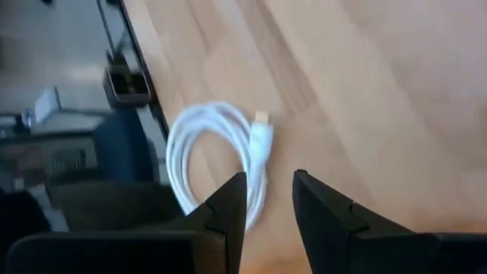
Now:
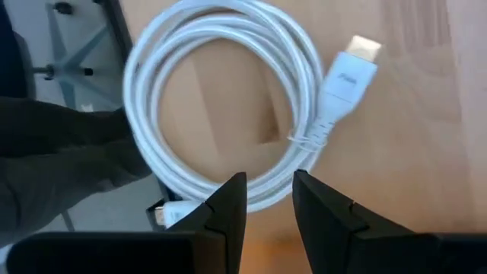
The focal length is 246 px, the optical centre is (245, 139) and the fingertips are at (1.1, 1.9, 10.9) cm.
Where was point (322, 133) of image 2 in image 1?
[257, 170]
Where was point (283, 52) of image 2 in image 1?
[233, 130]
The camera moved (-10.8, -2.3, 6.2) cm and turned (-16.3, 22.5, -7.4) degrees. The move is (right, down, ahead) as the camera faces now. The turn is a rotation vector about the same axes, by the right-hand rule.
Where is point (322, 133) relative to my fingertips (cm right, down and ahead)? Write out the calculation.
In image 1: (257, 170)
Lens distortion: small
Without the rotation = (257, 170) rotated by (16.3, -22.5, 7.4) degrees = (157, 93)
Parallax in x = 157 - 322 = -165 px
Pixels from centre = 157 - 245 = -88 px
Depth = (focal length * move right - pixels from centre * move ahead) / parallax = (246 * (-10.8) - (-88) * 6.2) / (-165) = (-2656.8 - (-545.6)) / (-165) = -2111.2 / (-165) = 12.8 cm
Right of the camera = (x - centre x) * depth / focal length = (322 - 245) * 12.8 / 246 = 4.0 cm
Down from the camera = (y - centre y) * depth / focal length = (133 - 139) * 12.8 / 246 = -0.3 cm
From the fingertips = (right, down, depth) - fingertips = (4.0, -0.3, 12.8) - (1.1, 1.9, 10.9) = (2.9, -2.2, 1.9) cm
Is that point where the fingertips would close? no
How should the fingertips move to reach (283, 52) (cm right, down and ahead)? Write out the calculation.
In image 1: (233, 130)
Lens distortion: small
Without the rotation = (233, 130) rotated by (16.3, -22.5, 7.4) degrees = (131, 43)
Parallax in x = 131 - 283 = -152 px
Pixels from centre = 131 - 245 = -114 px
Depth = (focal length * move right - pixels from centre * move ahead) / parallax = (246 * (-10.8) - (-114) * 6.2) / (-152) = (-2656.8 - (-706.8)) / (-152) = -1950 / (-152) = 12.8 cm
Right of the camera = (x - centre x) * depth / focal length = (283 - 245) * 12.8 / 246 = 2.0 cm
Down from the camera = (y - centre y) * depth / focal length = (52 - 139) * 12.8 / 246 = -4.5 cm
From the fingertips = (right, down, depth) - fingertips = (2.0, -4.5, 12.8) - (1.1, 1.9, 10.9) = (0.9, -6.4, 1.9) cm
Is that point where the fingertips would close? no
